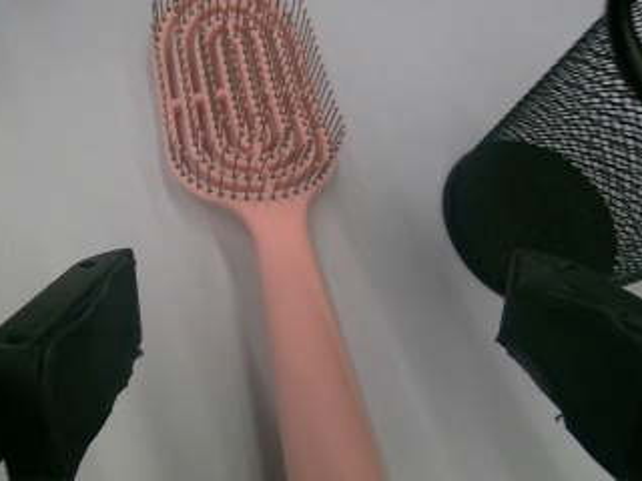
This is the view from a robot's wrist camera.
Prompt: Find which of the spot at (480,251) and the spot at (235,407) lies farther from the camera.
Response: spot at (480,251)

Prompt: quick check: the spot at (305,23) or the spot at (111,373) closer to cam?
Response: spot at (111,373)

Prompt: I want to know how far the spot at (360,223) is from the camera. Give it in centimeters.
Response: 19.0

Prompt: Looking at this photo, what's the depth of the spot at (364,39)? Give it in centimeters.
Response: 23.4

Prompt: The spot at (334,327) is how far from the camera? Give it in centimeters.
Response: 14.7

